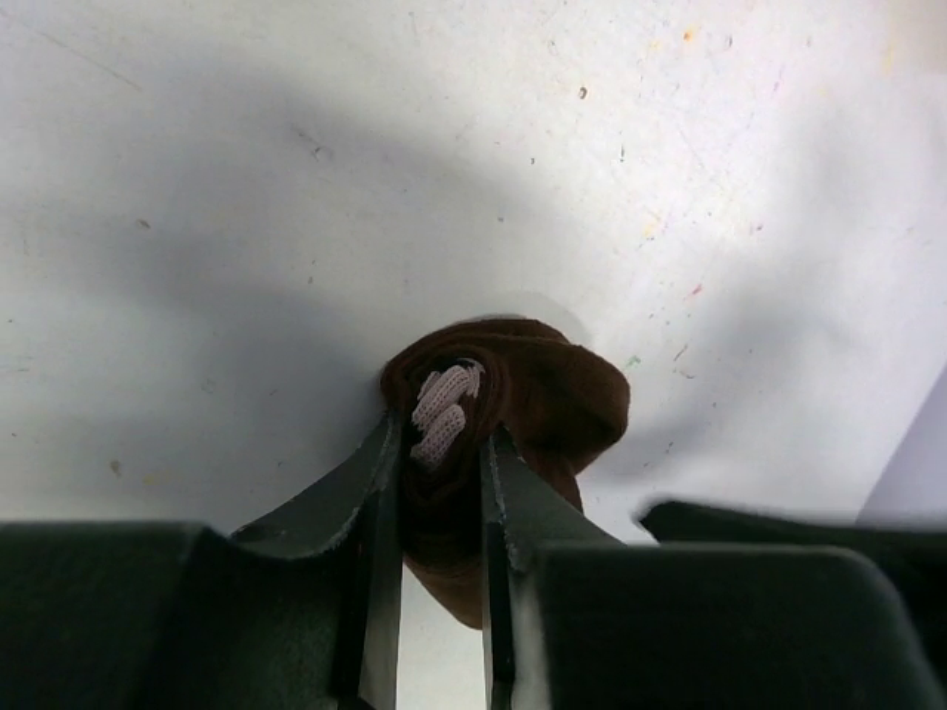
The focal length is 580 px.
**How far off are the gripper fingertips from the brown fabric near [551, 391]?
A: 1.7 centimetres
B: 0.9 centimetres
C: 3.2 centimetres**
C

